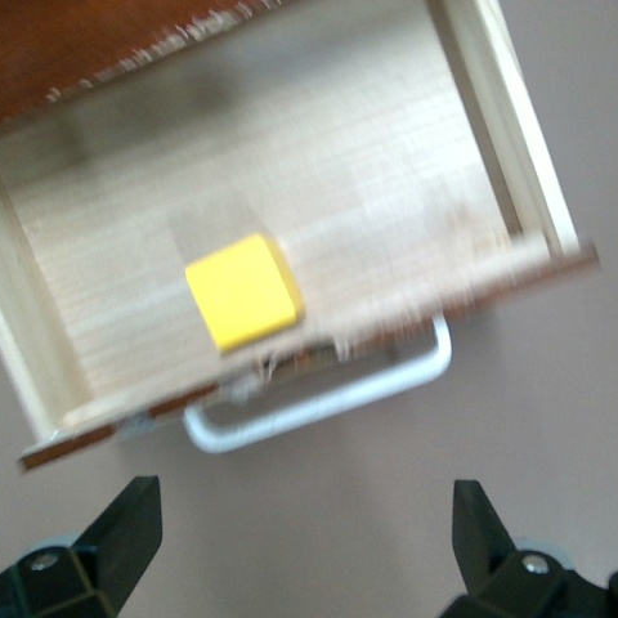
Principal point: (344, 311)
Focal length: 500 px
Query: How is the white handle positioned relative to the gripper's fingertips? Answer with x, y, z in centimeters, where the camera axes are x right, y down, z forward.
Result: (-6.6, 1.5, 12.8)
